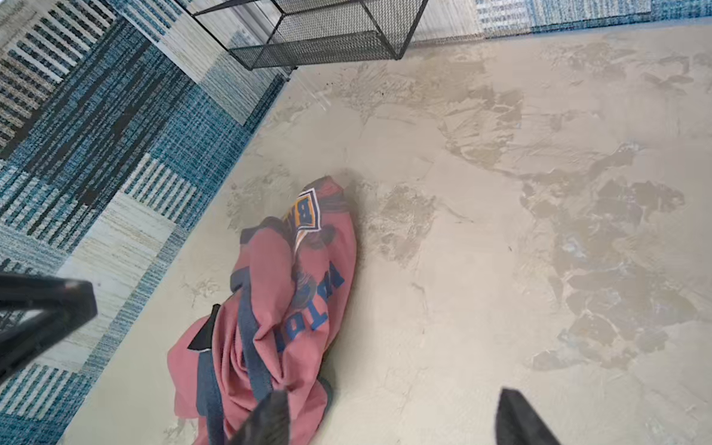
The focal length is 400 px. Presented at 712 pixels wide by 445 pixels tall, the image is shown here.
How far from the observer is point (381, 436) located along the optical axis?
0.353 metres

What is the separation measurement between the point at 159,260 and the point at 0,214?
22.1 cm

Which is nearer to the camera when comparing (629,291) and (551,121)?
(629,291)

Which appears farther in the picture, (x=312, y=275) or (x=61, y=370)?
(x=61, y=370)

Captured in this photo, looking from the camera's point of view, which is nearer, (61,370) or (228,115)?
(61,370)

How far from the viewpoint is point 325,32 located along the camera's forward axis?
2.065 ft

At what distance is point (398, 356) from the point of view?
377 mm

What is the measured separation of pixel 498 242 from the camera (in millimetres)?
368

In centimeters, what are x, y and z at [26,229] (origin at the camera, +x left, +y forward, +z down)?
(45.6, 61.2, 0.5)

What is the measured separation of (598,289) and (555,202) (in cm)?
8.4

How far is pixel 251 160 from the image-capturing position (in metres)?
0.696

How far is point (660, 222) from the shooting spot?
0.295 m

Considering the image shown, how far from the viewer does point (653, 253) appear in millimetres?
290

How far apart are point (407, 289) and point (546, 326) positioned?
135mm

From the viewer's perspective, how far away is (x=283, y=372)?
0.352 m

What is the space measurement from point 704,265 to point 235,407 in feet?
1.250

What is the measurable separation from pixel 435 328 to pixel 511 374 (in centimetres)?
7.7

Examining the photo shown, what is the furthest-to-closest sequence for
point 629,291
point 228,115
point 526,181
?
point 228,115, point 526,181, point 629,291

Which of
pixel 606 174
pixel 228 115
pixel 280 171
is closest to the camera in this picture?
pixel 606 174

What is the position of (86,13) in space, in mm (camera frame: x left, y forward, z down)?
(388, 602, -287)

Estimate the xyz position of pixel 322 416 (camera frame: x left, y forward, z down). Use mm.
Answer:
(27, 380, 160)

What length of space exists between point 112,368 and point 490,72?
2.130 feet

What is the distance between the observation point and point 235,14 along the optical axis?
74.6cm
